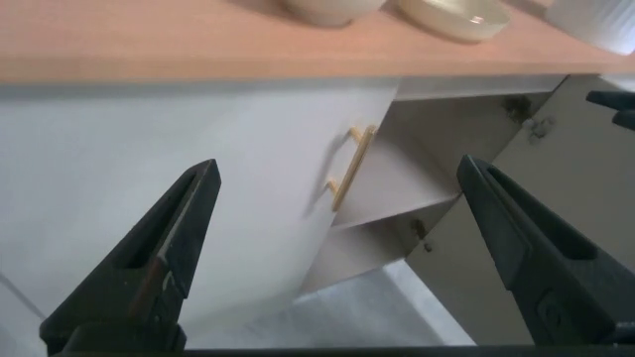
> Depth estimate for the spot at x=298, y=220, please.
around 482 millimetres
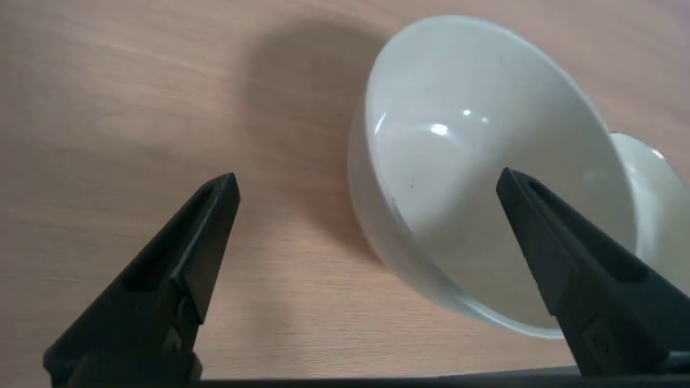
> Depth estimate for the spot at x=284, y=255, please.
around 153 millimetres
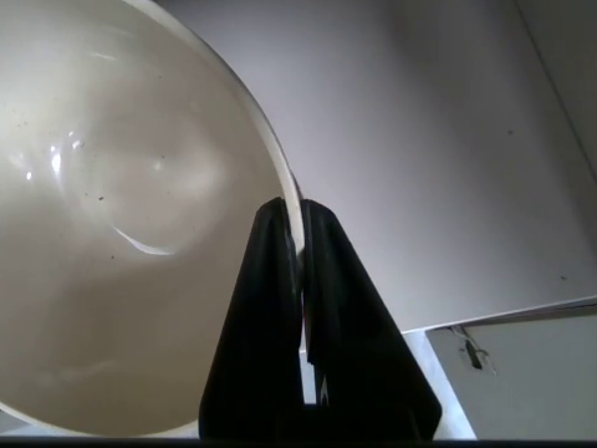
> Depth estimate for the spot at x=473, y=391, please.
around 423 millimetres
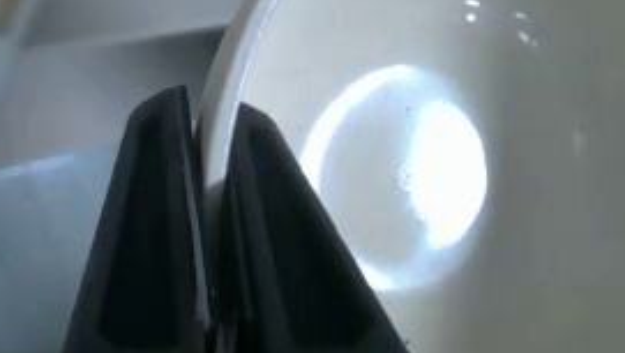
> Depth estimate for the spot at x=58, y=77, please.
around 842 millimetres
